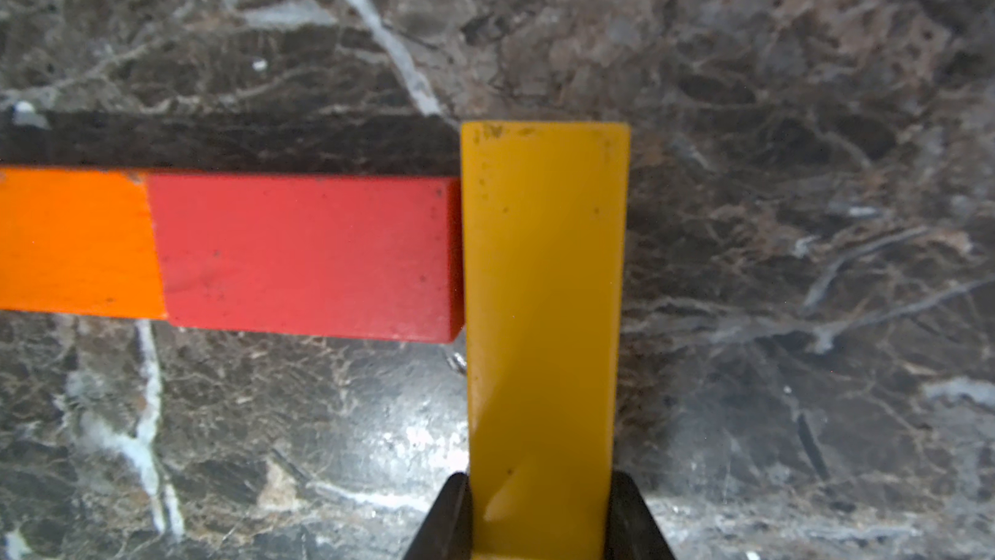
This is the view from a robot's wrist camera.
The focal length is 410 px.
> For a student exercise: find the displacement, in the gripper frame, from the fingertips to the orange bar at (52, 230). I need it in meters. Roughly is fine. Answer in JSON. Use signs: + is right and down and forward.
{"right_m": -0.10, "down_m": -0.05, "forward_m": 0.01}
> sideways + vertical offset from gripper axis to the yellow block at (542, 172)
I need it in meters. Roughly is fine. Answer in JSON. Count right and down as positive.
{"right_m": 0.00, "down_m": -0.07}
